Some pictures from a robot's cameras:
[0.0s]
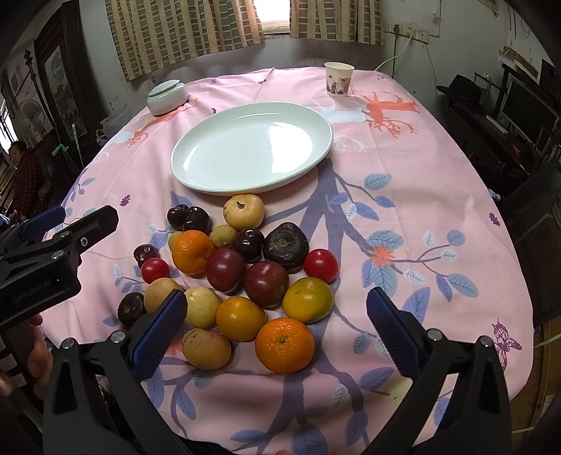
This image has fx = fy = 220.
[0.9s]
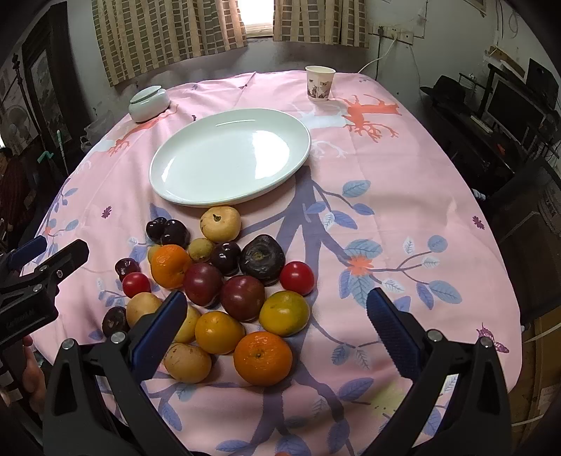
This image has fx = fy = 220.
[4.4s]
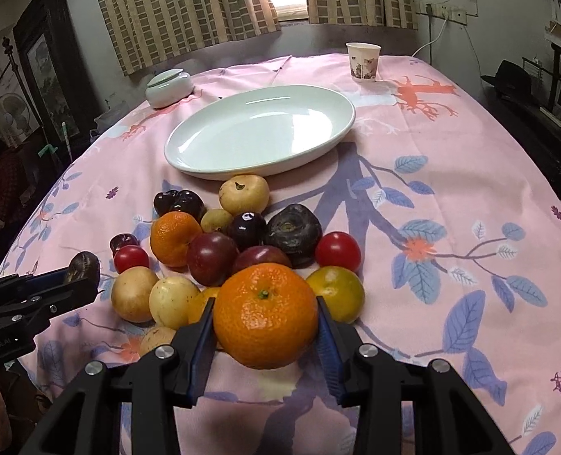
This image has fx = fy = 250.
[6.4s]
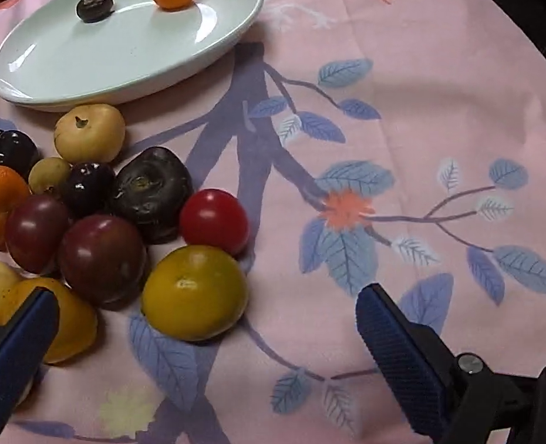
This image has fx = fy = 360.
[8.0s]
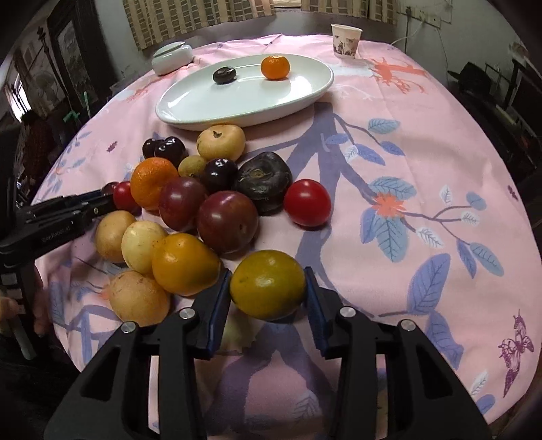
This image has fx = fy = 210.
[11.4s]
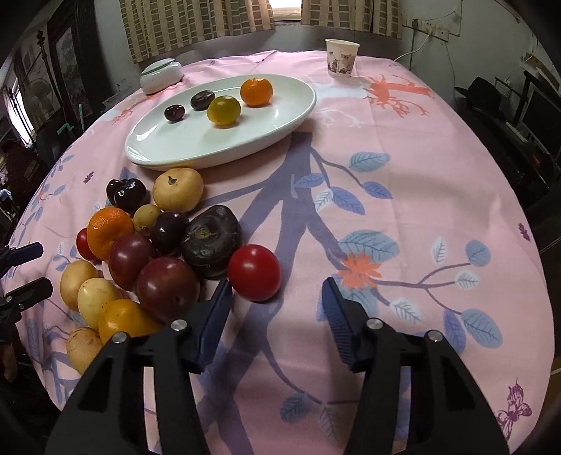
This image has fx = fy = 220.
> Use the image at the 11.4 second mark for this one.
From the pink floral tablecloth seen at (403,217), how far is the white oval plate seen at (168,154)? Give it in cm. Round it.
25
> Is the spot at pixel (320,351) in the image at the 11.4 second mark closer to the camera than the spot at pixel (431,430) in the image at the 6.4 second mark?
no
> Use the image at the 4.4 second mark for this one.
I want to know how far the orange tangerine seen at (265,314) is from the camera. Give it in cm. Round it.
9
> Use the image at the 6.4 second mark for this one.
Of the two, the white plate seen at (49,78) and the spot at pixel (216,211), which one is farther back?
white plate seen at (49,78)
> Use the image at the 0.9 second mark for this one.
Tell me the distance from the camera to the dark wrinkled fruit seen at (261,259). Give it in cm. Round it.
20
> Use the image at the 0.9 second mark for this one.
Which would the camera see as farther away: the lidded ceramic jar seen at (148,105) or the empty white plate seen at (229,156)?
lidded ceramic jar
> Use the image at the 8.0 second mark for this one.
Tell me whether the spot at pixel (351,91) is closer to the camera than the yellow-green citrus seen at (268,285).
no
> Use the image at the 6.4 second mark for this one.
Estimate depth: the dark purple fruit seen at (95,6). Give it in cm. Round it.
28
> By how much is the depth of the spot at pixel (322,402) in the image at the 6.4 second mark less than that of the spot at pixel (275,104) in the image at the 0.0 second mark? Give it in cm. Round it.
24
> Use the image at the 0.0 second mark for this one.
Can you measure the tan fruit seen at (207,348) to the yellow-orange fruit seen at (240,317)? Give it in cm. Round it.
4
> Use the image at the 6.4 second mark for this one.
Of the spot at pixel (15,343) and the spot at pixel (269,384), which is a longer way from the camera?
spot at pixel (269,384)
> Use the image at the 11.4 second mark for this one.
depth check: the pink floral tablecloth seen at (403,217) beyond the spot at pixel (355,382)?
yes
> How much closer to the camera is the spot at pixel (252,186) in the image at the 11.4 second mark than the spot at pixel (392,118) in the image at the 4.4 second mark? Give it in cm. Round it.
13
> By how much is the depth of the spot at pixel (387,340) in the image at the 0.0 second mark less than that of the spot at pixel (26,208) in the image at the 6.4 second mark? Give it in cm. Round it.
6
